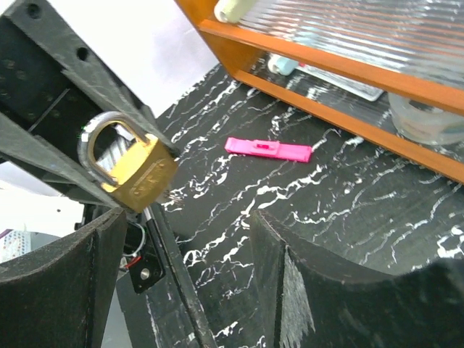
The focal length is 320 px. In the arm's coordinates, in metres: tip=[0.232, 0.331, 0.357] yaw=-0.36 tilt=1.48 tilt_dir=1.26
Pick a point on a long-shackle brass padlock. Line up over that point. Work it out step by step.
Long-shackle brass padlock: at (137, 180)
Going straight down, the gripper lands at: (339, 319)
Gap right in the image ≈ -0.021 m
Gap up in the image ≈ 0.020 m
Image right, in the arm's axes = (cos(yaw), sin(yaw)) = (cos(-0.36), sin(-0.36)) = (0.936, -0.352)
Image up, in the arm's axes = (-sin(yaw), cos(yaw)) = (0.352, 0.936)
Move = gap right * image right + gap up * image up = -0.021 * (0.936, -0.352) + 0.020 * (0.352, 0.936) = (-0.013, 0.026) m
Goal = tip + move = (0.232, 0.331) + (-0.013, 0.026) = (0.219, 0.357) m
Length of the move = sqrt((-0.013)^2 + 0.026^2) = 0.029 m
Lined up before moving (within 0.02 m)? 0.029 >= 0.02, so no
